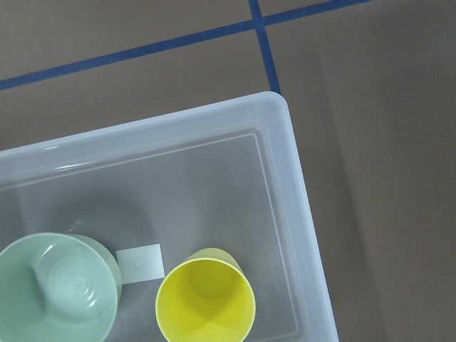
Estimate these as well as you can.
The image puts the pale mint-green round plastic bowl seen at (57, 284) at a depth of 0.333 m.
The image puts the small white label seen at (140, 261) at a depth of 0.339 m.
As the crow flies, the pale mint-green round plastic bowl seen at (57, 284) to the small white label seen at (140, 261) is 0.085 m.
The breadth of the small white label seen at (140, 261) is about 0.043 m.
